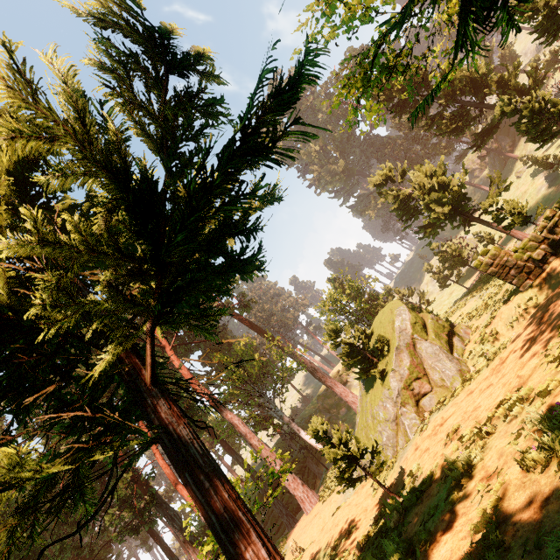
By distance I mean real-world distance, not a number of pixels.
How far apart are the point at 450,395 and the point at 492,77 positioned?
32.4 meters

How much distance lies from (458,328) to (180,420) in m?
18.3

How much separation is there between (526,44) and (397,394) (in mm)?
101960

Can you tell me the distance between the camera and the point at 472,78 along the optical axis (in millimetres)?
26641

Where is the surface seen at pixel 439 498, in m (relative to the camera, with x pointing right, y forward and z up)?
(3.48, 6.09, -4.75)

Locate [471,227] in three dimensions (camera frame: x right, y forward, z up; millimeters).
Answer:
(38067, 55750, 10366)

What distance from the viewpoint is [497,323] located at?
12742 mm

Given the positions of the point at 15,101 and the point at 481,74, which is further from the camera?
the point at 481,74

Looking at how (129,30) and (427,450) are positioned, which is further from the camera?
(427,450)

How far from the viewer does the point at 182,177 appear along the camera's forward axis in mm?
2482

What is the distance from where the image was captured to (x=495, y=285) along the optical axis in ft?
65.3

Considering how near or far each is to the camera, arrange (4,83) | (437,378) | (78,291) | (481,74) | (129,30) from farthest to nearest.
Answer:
(481,74) → (437,378) → (78,291) → (129,30) → (4,83)

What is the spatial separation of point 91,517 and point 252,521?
53.1 inches

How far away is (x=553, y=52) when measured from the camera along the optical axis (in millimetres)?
37281

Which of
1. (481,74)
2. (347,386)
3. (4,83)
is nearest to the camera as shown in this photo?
(4,83)

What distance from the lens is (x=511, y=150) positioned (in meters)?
53.5

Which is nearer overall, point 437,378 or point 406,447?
point 406,447

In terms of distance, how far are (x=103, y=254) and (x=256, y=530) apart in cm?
266

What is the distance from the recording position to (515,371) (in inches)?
305

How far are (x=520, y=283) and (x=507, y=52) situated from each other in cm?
6001

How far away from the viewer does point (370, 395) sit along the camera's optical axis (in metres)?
15.6

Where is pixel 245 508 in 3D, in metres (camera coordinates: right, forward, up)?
(-0.32, 2.56, -2.09)

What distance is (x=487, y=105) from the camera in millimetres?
28047
